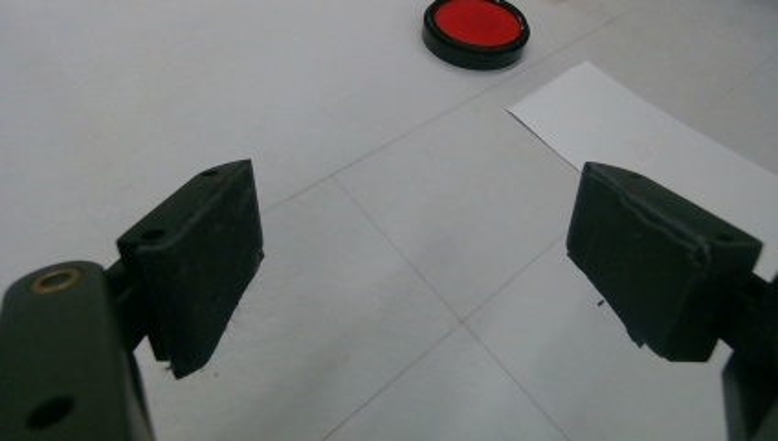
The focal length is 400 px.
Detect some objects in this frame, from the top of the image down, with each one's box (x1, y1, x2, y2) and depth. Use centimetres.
red ink pad: [422, 0, 530, 70]; 24.8 cm
white paper sheet: [508, 62, 778, 281]; 23.2 cm

